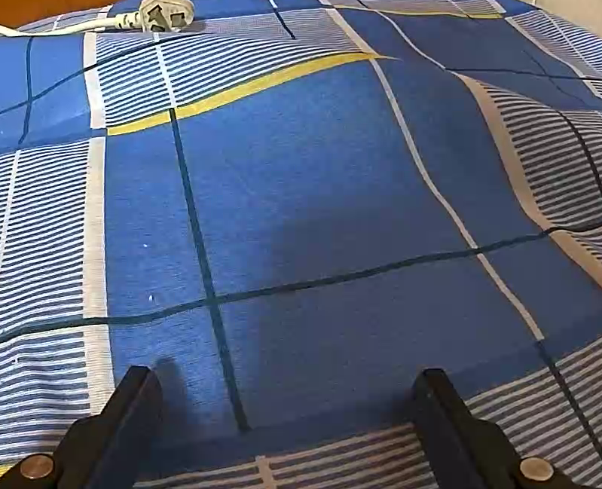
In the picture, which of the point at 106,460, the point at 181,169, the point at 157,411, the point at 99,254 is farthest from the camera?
the point at 181,169

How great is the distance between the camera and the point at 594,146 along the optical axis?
0.178 metres

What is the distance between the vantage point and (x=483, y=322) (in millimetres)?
138

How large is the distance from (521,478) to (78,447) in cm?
8.2

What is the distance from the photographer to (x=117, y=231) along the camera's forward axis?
0.510ft

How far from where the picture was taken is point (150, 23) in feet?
0.870

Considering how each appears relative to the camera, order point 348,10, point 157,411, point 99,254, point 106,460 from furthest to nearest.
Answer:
1. point 348,10
2. point 99,254
3. point 157,411
4. point 106,460

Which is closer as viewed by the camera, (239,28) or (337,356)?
(337,356)

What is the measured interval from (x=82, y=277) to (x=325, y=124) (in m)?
0.116

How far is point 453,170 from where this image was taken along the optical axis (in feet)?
0.615

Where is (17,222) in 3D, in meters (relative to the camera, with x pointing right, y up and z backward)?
(-0.110, 0.009, -0.157)

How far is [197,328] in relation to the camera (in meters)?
0.131

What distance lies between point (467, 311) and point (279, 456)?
0.245 feet

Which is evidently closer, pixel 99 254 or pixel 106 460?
pixel 106 460

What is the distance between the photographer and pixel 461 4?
368mm

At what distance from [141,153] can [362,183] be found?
0.094 m

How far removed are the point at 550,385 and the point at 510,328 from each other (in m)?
0.023

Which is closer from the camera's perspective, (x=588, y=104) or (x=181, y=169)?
(x=181, y=169)

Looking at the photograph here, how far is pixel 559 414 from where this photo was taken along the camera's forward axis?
0.115 metres

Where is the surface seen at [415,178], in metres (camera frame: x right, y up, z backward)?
(0.047, 0.027, -0.185)

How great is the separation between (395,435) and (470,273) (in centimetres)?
6.6

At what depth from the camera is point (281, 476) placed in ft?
0.334

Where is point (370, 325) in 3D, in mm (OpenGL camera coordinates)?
(21, -24, -136)
